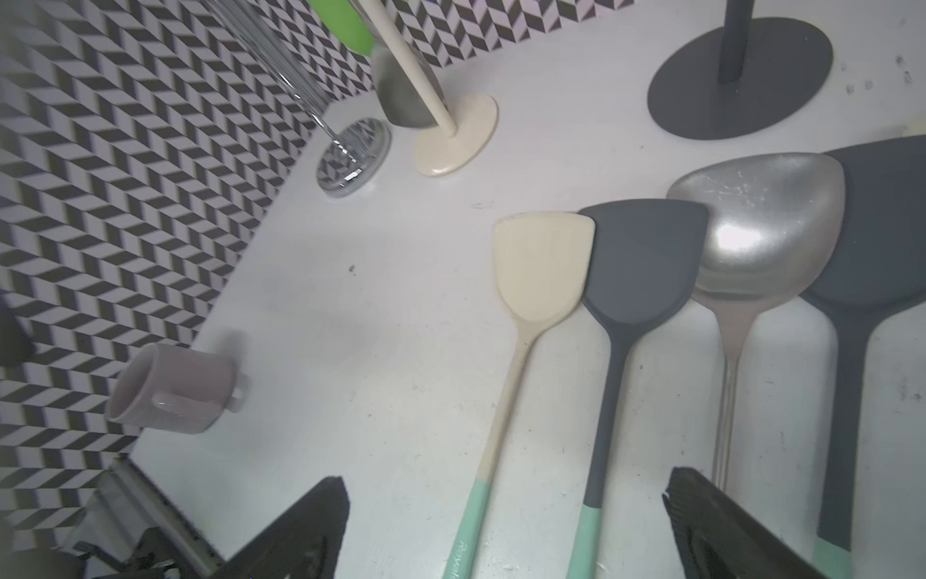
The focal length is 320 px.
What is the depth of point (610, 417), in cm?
22.3
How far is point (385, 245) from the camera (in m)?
0.410
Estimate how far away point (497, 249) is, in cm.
32.0
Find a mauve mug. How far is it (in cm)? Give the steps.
Location: (171, 395)
Opposite edges: (117, 380), (233, 398)
Apparent size = √((233 − 117)² + (398 − 380)²) = 117 px
Physical size ≈ 15.4 cm
Depth = focal length × physical size / apparent size = 320 × 15.4 / 117 = 42.1 cm
